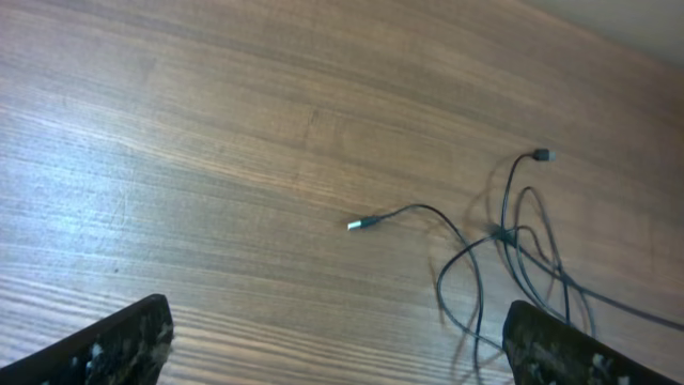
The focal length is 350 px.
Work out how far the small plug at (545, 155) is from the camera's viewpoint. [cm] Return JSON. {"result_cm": 44.5}
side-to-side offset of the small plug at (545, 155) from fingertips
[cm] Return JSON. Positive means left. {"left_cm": -26.3}
